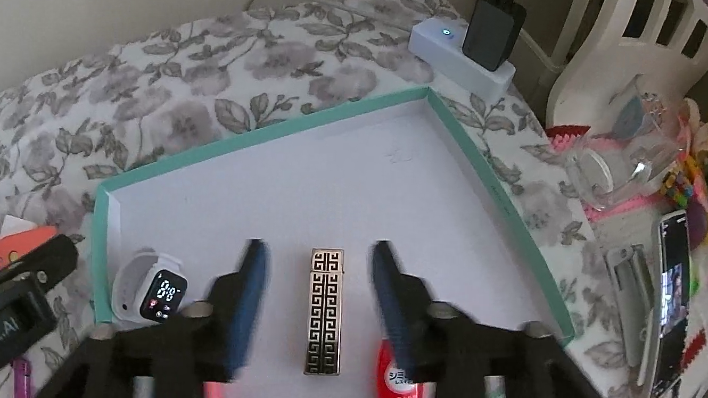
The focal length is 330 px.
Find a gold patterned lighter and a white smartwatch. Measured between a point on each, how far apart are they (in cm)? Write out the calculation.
Gold patterned lighter: at (324, 312), depth ≈ 17.9 cm
White smartwatch: at (150, 293), depth ≈ 17.2 cm
Offset in the image plane ≈ 10.7 cm
Depth offset = 17.9 - 17.2 = 0.7 cm
Total distance = √(offset in the image plane² + depth offset²) = √(10.7² + 0.7²) = 10.7 cm
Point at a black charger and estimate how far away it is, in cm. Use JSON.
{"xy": [491, 43], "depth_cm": 25.6}
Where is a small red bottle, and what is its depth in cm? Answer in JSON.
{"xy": [398, 386], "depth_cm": 14.8}
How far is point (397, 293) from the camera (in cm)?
8.5
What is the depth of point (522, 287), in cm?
18.9
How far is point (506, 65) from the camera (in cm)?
28.3
